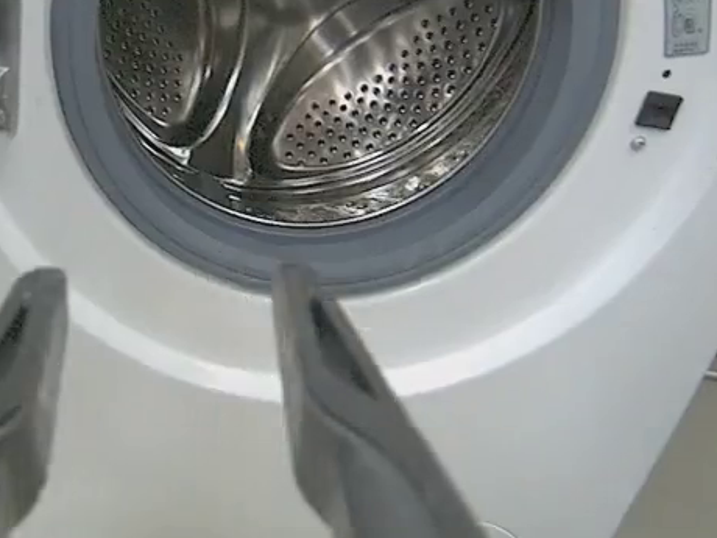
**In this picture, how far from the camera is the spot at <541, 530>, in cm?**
65.3 centimeters

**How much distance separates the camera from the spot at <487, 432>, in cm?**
59.6 centimeters

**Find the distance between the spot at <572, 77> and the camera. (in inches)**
19.3 inches

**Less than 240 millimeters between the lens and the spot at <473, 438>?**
no

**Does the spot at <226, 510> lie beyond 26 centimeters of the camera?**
yes

